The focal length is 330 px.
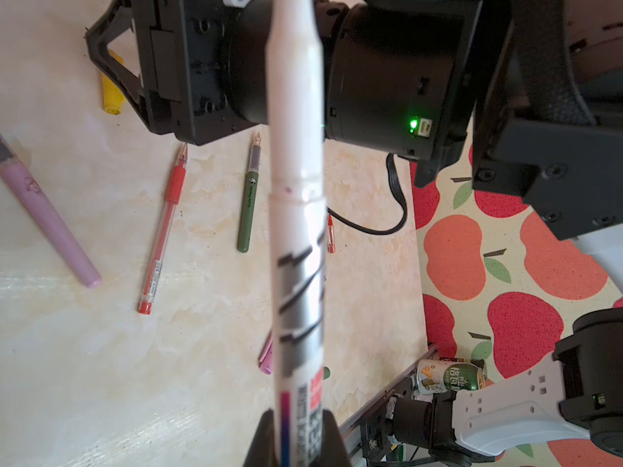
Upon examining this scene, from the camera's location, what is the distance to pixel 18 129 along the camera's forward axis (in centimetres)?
19.0

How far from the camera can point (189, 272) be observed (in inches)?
10.84

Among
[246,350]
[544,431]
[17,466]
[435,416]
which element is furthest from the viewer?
[435,416]

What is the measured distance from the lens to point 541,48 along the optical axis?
0.334ft

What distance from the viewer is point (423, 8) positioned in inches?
4.49

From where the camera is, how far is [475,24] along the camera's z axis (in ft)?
0.393

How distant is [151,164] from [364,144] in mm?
185

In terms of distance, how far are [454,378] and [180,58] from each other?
674 millimetres

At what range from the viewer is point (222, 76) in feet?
0.534

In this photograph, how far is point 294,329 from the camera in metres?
0.058

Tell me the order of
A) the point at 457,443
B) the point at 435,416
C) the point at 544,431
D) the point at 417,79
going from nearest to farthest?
the point at 417,79
the point at 544,431
the point at 457,443
the point at 435,416

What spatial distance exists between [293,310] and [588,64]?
0.404 feet

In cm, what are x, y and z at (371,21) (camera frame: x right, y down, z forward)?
(2.4, -8.1, 13.7)

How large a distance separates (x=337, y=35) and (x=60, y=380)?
9.31 inches

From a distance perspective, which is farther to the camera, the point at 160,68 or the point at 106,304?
the point at 106,304

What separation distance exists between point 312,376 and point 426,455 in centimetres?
62.2

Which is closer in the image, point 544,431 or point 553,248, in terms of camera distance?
point 544,431

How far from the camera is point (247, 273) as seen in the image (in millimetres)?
331

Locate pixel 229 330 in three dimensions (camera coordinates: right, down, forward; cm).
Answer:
(-7.8, 8.5, 30.4)

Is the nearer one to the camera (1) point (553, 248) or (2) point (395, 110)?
(2) point (395, 110)

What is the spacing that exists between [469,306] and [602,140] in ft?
2.450

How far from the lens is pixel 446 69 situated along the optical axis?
0.127 meters

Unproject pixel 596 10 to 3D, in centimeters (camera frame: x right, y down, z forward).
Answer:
(9.9, -7.3, 12.1)
